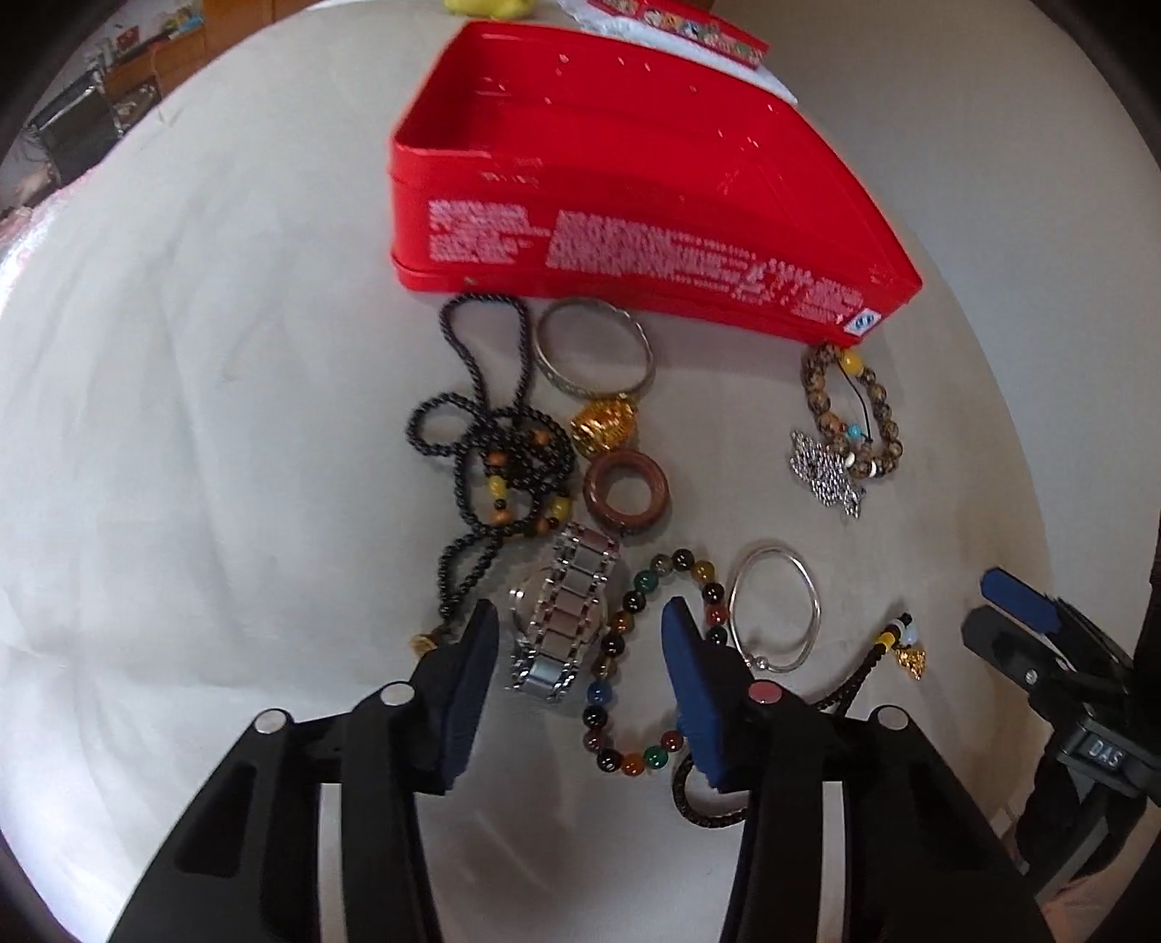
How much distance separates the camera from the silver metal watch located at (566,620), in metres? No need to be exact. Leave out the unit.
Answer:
0.12
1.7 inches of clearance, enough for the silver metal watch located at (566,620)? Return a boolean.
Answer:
true
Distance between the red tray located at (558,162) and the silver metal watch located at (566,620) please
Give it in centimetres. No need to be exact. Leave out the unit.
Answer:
14
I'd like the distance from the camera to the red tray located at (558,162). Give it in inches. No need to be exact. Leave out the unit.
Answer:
4
